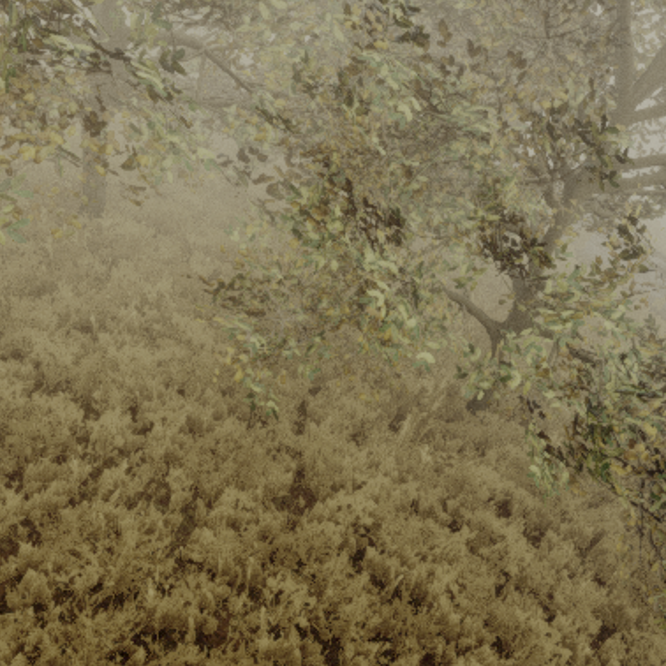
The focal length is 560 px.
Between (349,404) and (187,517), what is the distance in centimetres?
244

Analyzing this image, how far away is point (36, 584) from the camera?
542cm

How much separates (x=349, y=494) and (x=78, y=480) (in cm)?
285

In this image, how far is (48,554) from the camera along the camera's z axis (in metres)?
5.62

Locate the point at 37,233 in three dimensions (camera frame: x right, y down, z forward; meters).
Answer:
(-4.75, -1.71, 9.92)

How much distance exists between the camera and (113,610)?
5599mm

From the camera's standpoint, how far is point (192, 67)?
1206cm

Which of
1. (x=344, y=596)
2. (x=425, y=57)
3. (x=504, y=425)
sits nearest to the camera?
(x=425, y=57)

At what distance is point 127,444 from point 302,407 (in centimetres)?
236

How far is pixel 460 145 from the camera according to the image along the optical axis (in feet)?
18.0

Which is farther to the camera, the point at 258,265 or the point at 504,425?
the point at 504,425

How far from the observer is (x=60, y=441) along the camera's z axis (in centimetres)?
644

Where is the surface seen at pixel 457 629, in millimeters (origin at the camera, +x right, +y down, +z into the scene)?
(1302, 2944, 5983)

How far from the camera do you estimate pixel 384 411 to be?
8606 mm

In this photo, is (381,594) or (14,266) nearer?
(381,594)

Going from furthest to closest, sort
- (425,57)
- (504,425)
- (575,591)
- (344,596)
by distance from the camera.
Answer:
(504,425), (575,591), (344,596), (425,57)

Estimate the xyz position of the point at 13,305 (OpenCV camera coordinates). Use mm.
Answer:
(-3867, -407, 7616)

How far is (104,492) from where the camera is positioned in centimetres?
643

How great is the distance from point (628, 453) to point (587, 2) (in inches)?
145

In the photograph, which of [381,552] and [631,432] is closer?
[631,432]

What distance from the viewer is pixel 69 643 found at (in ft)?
17.5

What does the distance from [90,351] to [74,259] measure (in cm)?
258

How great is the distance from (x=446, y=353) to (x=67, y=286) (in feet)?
20.1
